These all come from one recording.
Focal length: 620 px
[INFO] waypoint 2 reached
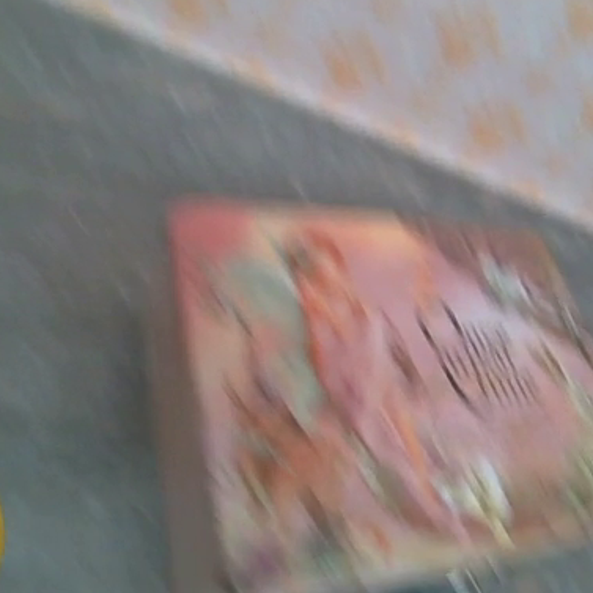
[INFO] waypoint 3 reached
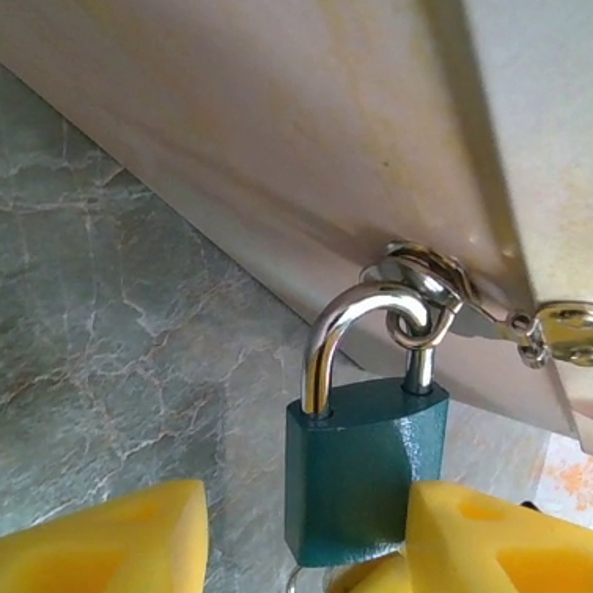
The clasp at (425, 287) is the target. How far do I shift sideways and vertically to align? 1.7 centimeters to the right and 3.3 centimeters up
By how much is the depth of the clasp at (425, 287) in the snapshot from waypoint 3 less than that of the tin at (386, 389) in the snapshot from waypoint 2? 19.6 centimeters
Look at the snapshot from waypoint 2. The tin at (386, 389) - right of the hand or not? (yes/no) yes
